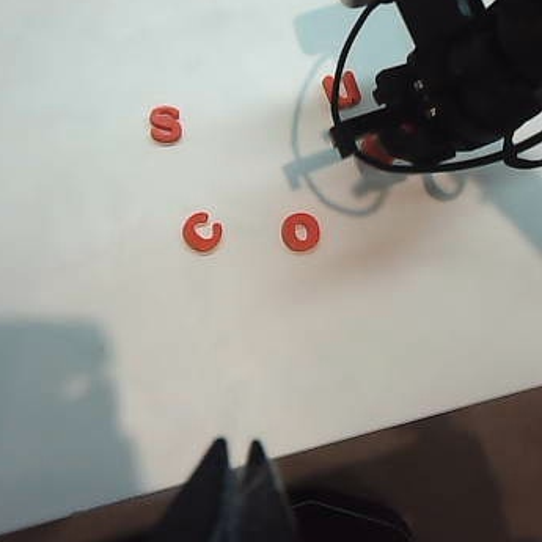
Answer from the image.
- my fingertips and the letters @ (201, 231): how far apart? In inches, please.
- roughly 13.9 in
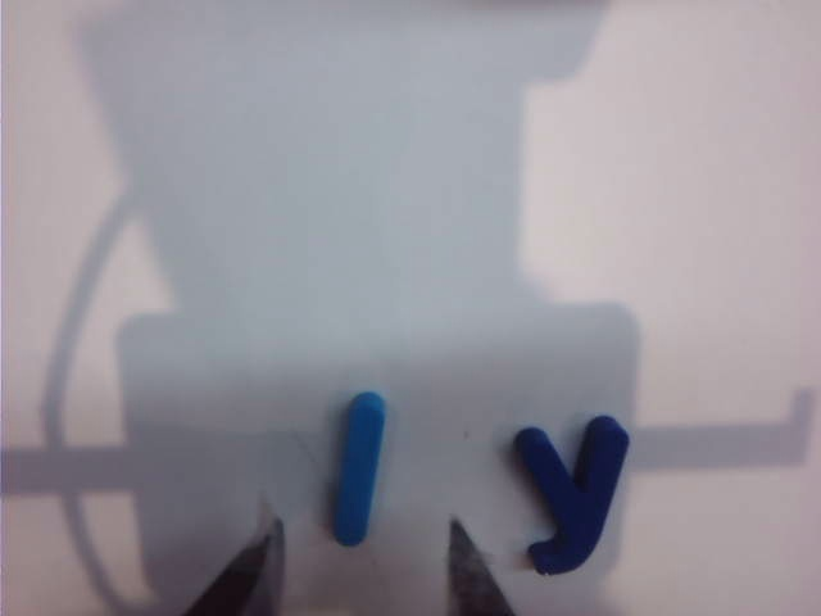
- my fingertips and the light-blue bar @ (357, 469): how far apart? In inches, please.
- roughly 1.0 in
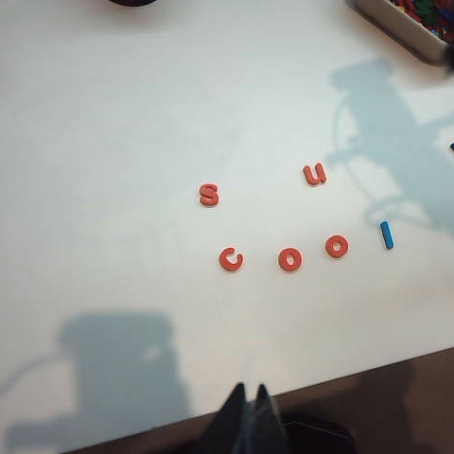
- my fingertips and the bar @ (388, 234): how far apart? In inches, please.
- roughly 16.2 in
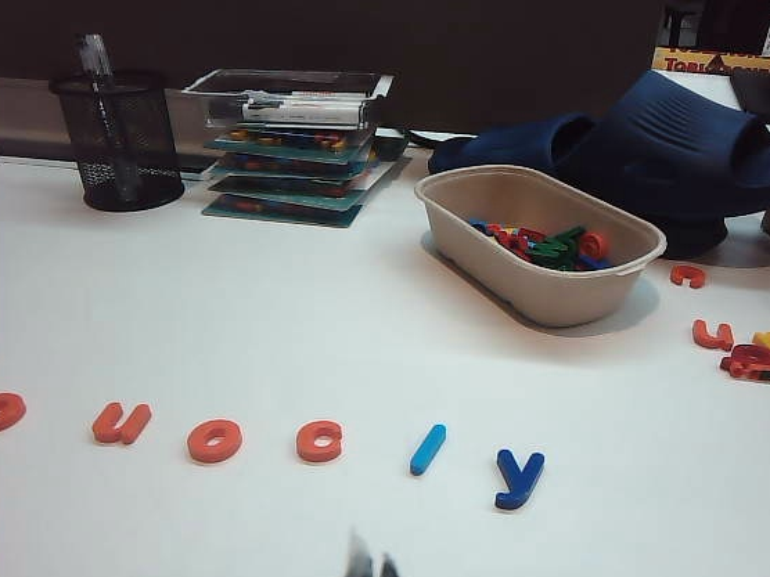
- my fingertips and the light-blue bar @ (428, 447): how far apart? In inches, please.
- roughly 8.3 in
